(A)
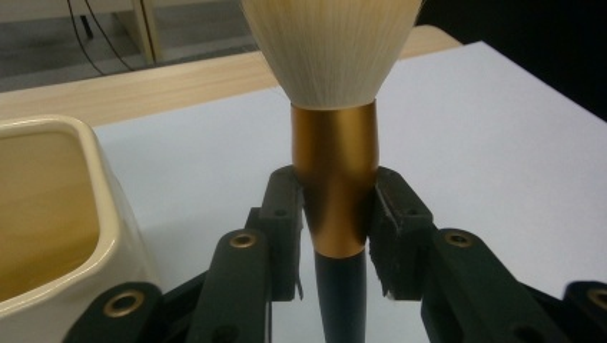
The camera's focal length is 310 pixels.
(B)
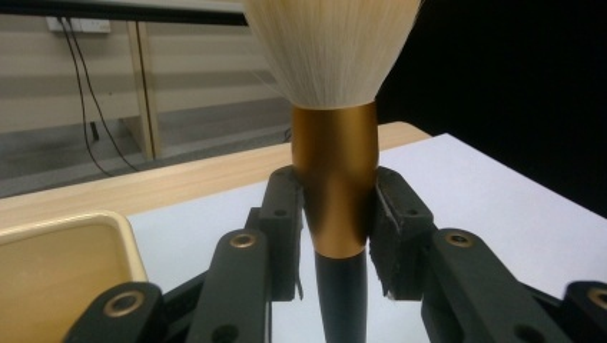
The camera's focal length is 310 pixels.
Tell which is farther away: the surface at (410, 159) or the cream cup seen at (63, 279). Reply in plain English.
Between the surface at (410, 159) and the cream cup seen at (63, 279), the one lying at greater depth is the surface at (410, 159).
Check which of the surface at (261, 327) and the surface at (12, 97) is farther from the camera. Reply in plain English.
In terms of distance to the camera, between the surface at (261, 327) and the surface at (12, 97) the larger belongs to the surface at (12, 97).
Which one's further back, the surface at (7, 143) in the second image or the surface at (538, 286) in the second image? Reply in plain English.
Between the surface at (7, 143) in the second image and the surface at (538, 286) in the second image, the object deeper in the scene is the surface at (7, 143) in the second image.
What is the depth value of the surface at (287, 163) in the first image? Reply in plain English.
As far as I can tell, the surface at (287, 163) in the first image is 11.1 inches from the camera.
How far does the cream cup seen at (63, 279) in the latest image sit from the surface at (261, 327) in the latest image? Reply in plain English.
The segment joining the surface at (261, 327) in the latest image and the cream cup seen at (63, 279) in the latest image has a length of 6.9 inches.
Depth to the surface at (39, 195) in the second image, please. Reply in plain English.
The distance from the camera to the surface at (39, 195) in the second image is 13.3 inches.
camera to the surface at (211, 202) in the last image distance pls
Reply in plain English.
The image puts the surface at (211, 202) in the last image at a depth of 13.5 inches.
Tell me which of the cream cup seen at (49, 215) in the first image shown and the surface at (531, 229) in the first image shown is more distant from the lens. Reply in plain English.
Comparing how far the cream cup seen at (49, 215) in the first image shown and the surface at (531, 229) in the first image shown are from the camera, the farther is the surface at (531, 229) in the first image shown.
